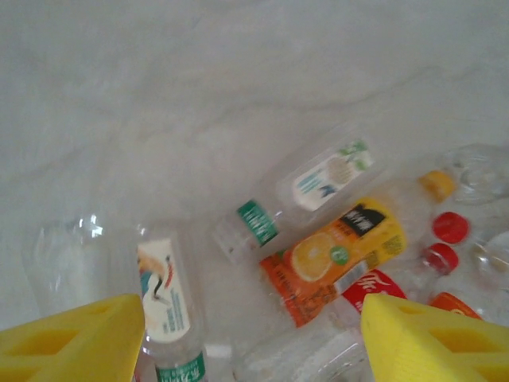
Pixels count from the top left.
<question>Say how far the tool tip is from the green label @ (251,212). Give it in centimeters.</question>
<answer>17.2 centimeters</answer>
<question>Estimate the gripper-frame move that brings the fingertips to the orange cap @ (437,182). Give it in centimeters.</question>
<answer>right: 18.0 centimeters, down: 5.0 centimeters, forward: 20.3 centimeters</answer>
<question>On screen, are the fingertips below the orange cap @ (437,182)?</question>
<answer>yes</answer>
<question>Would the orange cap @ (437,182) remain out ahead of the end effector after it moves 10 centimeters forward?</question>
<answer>yes</answer>
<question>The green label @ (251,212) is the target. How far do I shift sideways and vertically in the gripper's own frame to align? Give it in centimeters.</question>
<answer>right: 0.1 centimeters, down: 5.9 centimeters</answer>
